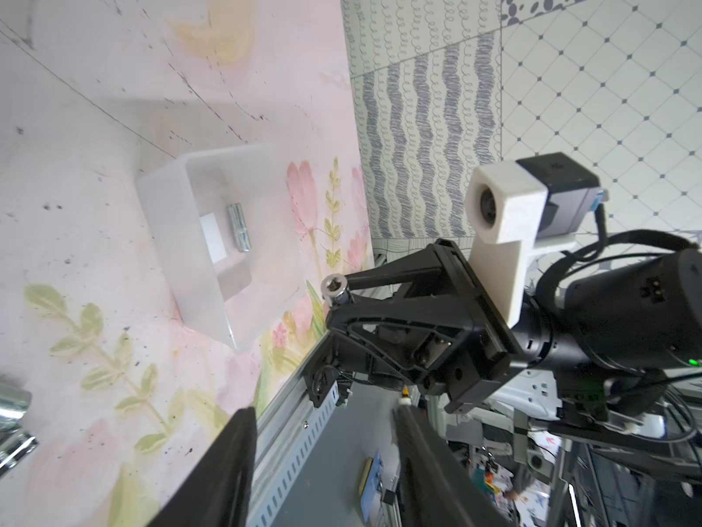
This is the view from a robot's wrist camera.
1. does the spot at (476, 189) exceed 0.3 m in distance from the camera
Nope.
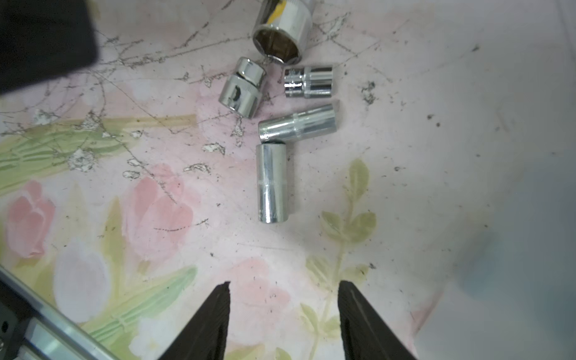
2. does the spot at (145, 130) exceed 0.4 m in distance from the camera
Nope.
